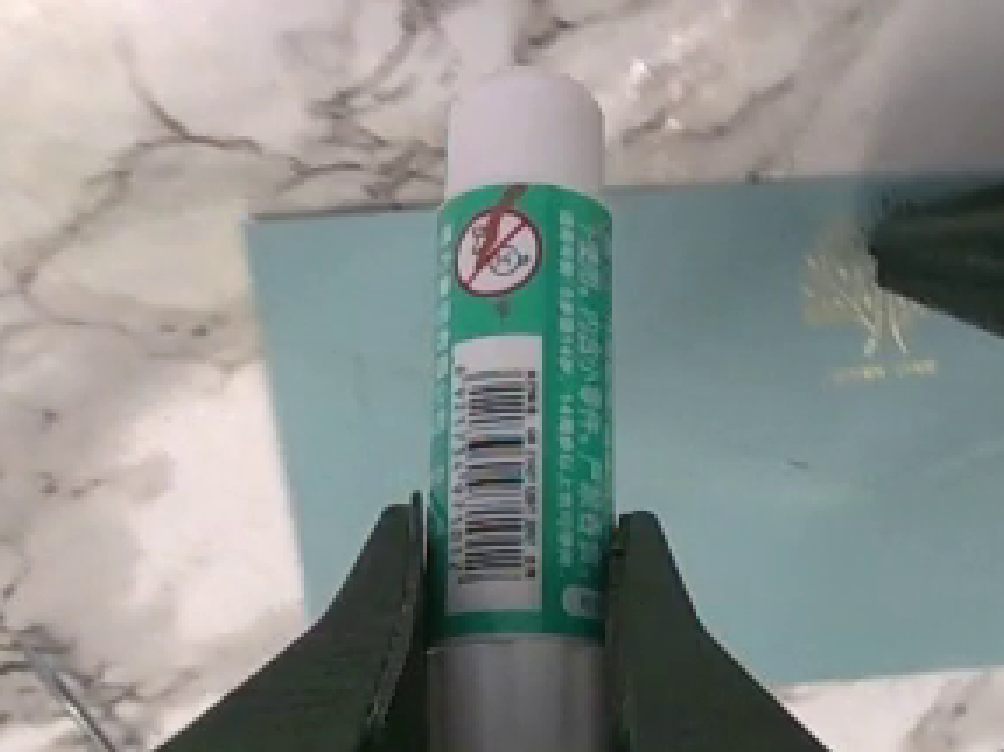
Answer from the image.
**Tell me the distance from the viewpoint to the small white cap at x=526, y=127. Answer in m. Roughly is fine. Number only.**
0.15

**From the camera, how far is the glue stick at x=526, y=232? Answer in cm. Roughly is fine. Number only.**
14

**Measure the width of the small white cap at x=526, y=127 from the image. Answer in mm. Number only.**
17

